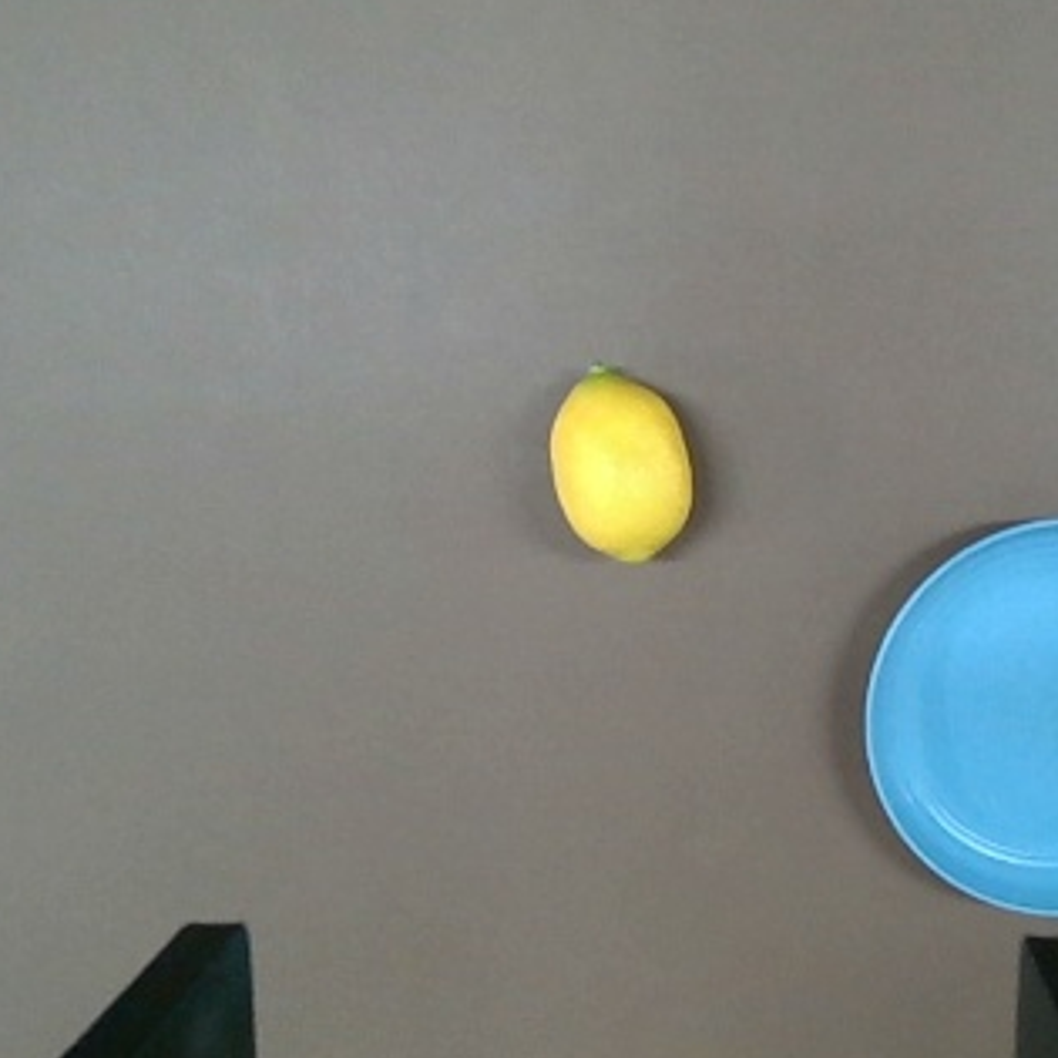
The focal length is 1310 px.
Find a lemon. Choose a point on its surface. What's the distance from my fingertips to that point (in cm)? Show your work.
Where the fingertips would meet: pixel (637, 1000), depth: about 16.4 cm
Lemon: pixel (623, 475), depth: about 58.3 cm
Forward = object depth - fingertip depth = 58.3 - 16.4 = 41.9 cm
Right of the fingertips: about -3.3 cm
Down from the fingertips: about -7.7 cm
Total distance = sqrt(forward^2 + right^2 + down^2) = sqrt(41.9^2 + (-3.3)^2 + (-7.7)^2) = 42.7 cm
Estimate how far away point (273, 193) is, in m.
0.628
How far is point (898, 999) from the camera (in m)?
0.674
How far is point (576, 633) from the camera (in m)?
0.653
